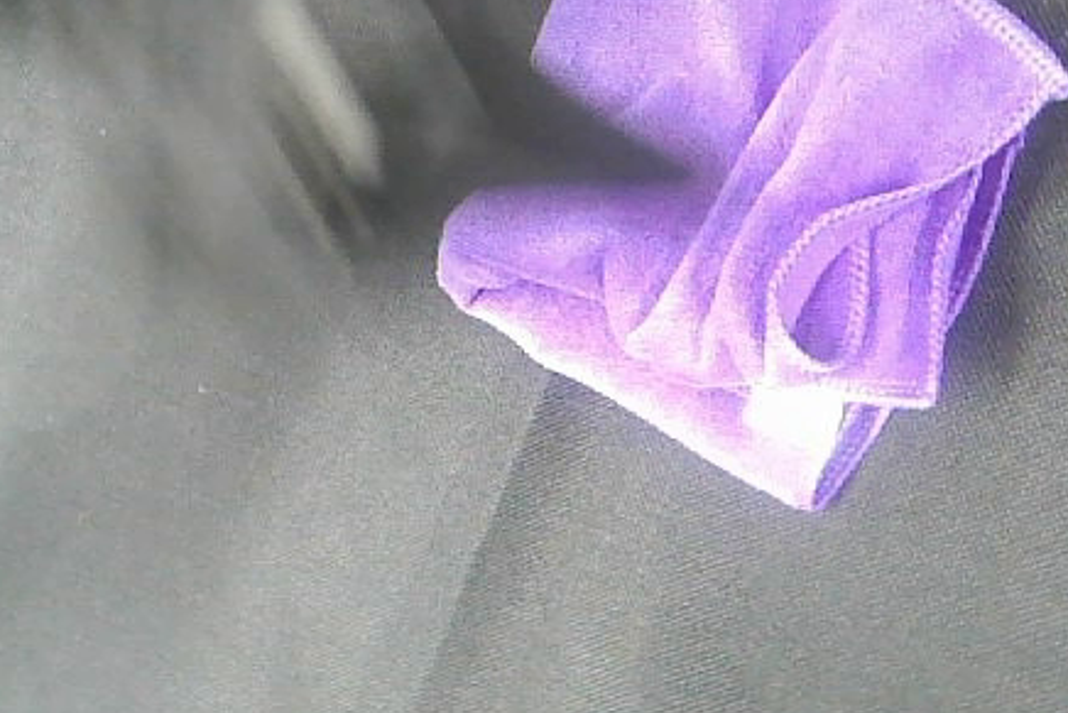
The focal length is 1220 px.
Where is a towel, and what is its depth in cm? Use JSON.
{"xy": [767, 226], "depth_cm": 30.3}
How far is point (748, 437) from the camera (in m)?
0.34
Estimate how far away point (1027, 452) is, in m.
0.32
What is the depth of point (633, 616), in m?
0.36
